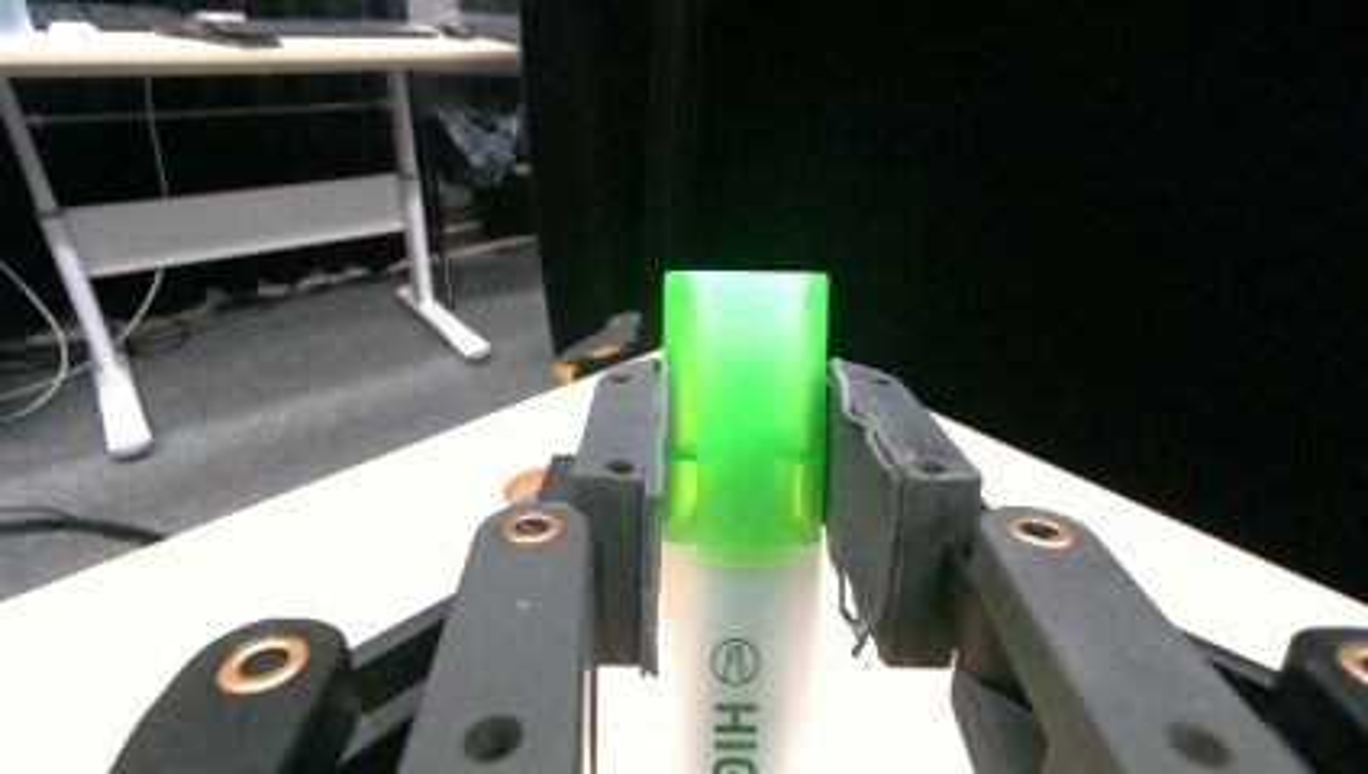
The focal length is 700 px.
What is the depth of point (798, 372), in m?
0.097
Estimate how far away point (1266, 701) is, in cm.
6.1
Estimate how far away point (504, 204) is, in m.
2.553
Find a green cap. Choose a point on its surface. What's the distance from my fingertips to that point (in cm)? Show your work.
Where the fingertips would meet: at (744, 433), depth ≈ 11.4 cm
Green cap: at (743, 314), depth ≈ 9.7 cm
Forward = object depth − fingertip depth = 9.7 − 11.4 = -1.7 cm
Right of the fingertips ≈ -0.1 cm
Down from the fingertips ≈ -1.8 cm
Distance = √(forward² + right² + down²) = √((-1.7)² + (-0.1)² + (-1.8)²) = 2.5 cm
